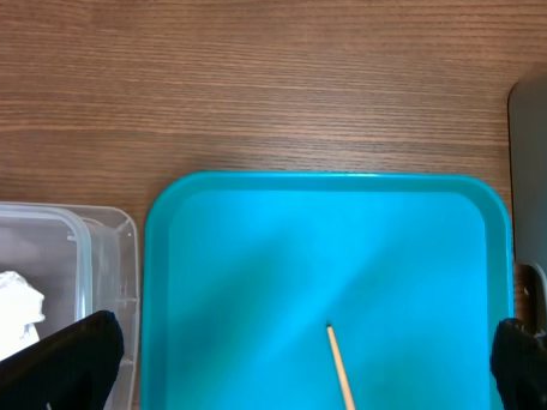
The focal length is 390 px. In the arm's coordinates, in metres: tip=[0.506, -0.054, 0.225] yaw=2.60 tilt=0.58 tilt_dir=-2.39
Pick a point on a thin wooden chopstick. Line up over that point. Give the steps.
Thin wooden chopstick: pixel (329, 327)
Going straight down, the gripper lands at: (257, 262)
Offset right in the picture ≈ 0.059 m
Offset up in the picture ≈ -0.053 m
Picture right, in the arm's axes = (cos(yaw), sin(yaw)) = (cos(2.60), sin(2.60)) = (-0.857, 0.516)
Picture up, in the arm's axes = (-sin(yaw), cos(yaw)) = (-0.516, -0.857)
Move = offset right × picture right + offset up × picture up = 0.059 × (-0.857, 0.516) + (-0.053) × (-0.516, -0.857) = (-0.023, 0.076) m
Goal = tip + move = (0.506, -0.054) + (-0.023, 0.076) = (0.483, 0.022) m
Distance to move = √((-0.023)² + 0.076²) = 0.079 m
Lined up before moving (within 0.02 m)? 0.079 ≥ 0.02, so no
